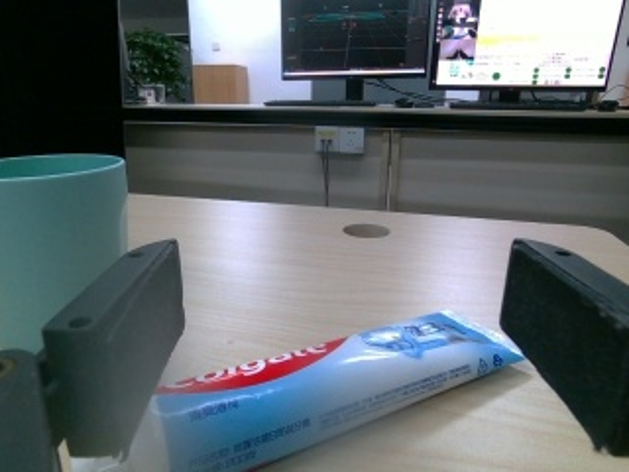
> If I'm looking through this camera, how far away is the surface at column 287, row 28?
176 cm
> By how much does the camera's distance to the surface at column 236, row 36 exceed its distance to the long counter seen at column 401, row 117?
187 cm
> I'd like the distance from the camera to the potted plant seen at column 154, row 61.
226 cm
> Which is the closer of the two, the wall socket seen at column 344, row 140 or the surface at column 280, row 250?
the surface at column 280, row 250
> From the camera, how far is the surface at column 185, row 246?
40 cm
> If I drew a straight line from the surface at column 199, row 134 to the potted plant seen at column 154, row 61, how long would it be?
99 cm
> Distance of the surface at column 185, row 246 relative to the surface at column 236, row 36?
299 cm
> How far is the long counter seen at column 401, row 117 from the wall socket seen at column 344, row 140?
35 cm
